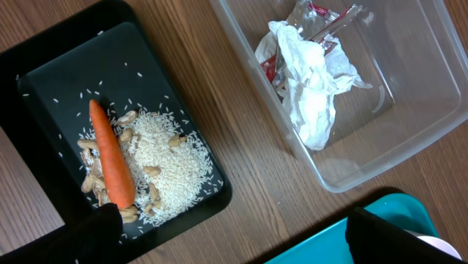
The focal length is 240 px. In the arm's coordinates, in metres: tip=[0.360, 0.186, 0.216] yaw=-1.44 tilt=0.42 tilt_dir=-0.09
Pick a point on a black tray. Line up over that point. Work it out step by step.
Black tray: at (61, 63)
Spot straight below the gripper: (218, 150)
Gap right in the picture ≈ -0.196 m
Gap up in the picture ≈ 0.108 m
Picture right, in the arm's axes = (cos(yaw), sin(yaw)) = (cos(-1.44), sin(-1.44)) = (0.130, -0.991)
Picture up, in the arm's axes = (-sin(yaw), cos(yaw)) = (0.991, 0.130)
Move = gap right * picture right + gap up * picture up = -0.196 * (0.130, -0.991) + 0.108 * (0.991, 0.130) = (0.082, 0.208) m
New position = tip + move = (0.360, 0.186) + (0.082, 0.208) = (0.442, 0.394) m
Distance to move = sqrt(0.082^2 + 0.208^2) = 0.224 m
Lined up already (within 0.02 m)? 0.224 >= 0.02, so no
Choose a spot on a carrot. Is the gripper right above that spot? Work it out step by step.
Carrot: at (115, 171)
Spot straight below the gripper: (218, 150)
Gap right in the picture ≈ -0.122 m
Gap up in the picture ≈ -0.022 m
Picture right, in the arm's axes = (cos(yaw), sin(yaw)) = (cos(-1.44), sin(-1.44)) = (0.130, -0.991)
Picture up, in the arm's axes = (-sin(yaw), cos(yaw)) = (0.991, 0.130)
Move = gap right * picture right + gap up * picture up = -0.122 * (0.130, -0.991) + (-0.022) * (0.991, 0.130) = (-0.038, 0.118) m
New position = tip + move = (0.360, 0.186) + (-0.038, 0.118) = (0.322, 0.304) m
Distance to move = sqrt((-0.038)^2 + 0.118^2) = 0.124 m
Lined up (within 0.02 m)? 0.124 >= 0.02, so no
